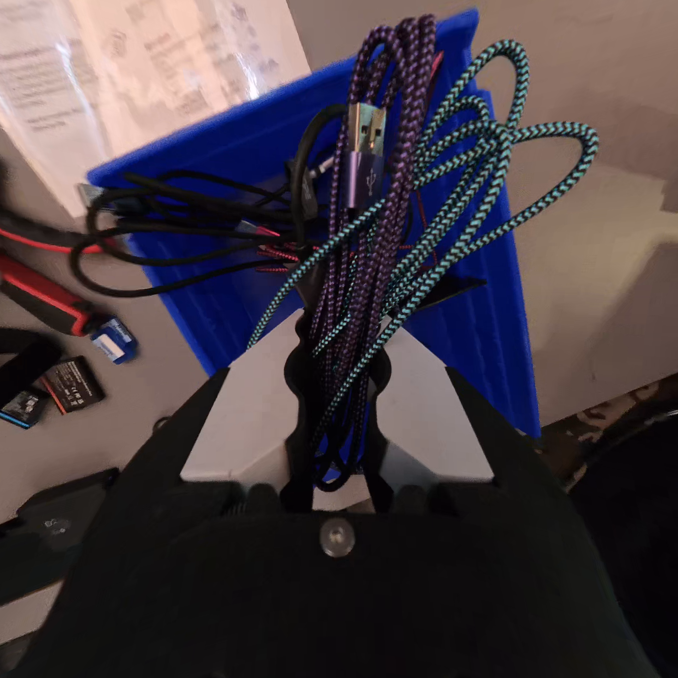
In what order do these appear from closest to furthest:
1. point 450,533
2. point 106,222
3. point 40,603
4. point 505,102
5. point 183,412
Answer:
point 450,533
point 183,412
point 106,222
point 505,102
point 40,603

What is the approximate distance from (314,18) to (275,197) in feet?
0.440

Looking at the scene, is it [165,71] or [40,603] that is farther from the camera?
[40,603]

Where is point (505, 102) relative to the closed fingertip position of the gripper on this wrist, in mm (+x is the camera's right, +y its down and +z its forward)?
(141, -185, 90)

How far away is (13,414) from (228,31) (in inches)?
15.80

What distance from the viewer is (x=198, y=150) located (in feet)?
0.520

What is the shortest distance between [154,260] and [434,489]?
16.6 cm

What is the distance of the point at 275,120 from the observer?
15.9 cm

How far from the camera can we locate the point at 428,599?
42 millimetres

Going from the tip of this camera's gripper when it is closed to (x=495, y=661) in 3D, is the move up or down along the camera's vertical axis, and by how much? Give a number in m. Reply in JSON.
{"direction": "down", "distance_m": 0.058}

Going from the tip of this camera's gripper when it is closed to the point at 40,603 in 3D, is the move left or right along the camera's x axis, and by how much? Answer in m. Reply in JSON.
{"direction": "left", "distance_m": 0.411}

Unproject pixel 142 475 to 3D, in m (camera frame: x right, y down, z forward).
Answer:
(-0.043, 0.030, 0.062)

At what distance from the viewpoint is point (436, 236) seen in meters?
0.096

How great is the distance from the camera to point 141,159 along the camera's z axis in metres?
0.147

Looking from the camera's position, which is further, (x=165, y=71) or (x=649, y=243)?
(x=649, y=243)

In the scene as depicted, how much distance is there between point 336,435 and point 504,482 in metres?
0.067

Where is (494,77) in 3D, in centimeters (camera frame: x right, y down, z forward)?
(12.8, -21.5, 23.5)

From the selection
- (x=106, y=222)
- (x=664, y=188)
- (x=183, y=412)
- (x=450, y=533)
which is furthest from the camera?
(x=664, y=188)

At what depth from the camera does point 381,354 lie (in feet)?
0.332

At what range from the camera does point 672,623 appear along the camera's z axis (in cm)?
29.7

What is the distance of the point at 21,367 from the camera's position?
252 millimetres

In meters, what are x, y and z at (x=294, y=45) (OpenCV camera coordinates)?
(-0.033, -0.220, 0.213)

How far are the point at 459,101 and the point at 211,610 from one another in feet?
0.500

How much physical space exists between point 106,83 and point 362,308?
0.897 feet

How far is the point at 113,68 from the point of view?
0.673 feet

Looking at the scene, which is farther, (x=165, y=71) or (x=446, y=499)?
(x=165, y=71)

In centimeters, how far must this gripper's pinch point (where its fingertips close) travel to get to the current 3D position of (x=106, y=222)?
17.5
